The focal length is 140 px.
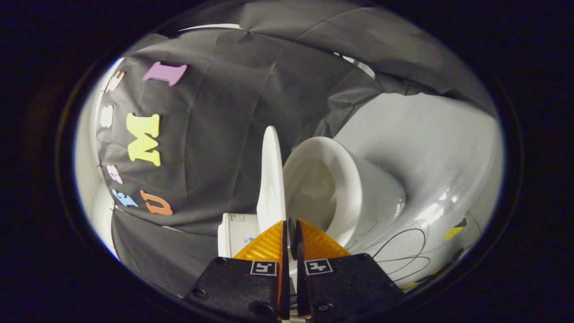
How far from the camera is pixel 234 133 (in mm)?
869

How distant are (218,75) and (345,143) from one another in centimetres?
90.9

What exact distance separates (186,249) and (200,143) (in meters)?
1.317

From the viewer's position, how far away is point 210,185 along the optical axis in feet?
3.340

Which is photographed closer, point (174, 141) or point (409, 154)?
point (409, 154)

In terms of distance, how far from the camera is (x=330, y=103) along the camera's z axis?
34.50 inches

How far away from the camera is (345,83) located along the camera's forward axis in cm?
71.4

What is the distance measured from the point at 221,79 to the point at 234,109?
0.813ft

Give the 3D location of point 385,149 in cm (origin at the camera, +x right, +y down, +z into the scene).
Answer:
(42.7, -7.6, 54.6)

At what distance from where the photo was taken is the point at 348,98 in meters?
0.784

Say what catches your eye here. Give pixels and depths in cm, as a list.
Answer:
- cloth wall [215, 134]: 82.4 cm

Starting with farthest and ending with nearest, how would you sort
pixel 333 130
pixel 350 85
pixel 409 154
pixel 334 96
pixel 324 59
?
pixel 333 130
pixel 334 96
pixel 350 85
pixel 324 59
pixel 409 154

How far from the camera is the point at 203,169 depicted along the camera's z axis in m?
0.924

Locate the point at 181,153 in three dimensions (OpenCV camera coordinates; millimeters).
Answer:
(-764, -82, 788)

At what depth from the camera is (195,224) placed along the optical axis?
1.160m

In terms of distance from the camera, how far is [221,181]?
1.038 metres

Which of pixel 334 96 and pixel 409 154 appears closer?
pixel 409 154

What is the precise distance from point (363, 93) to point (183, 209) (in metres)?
1.809
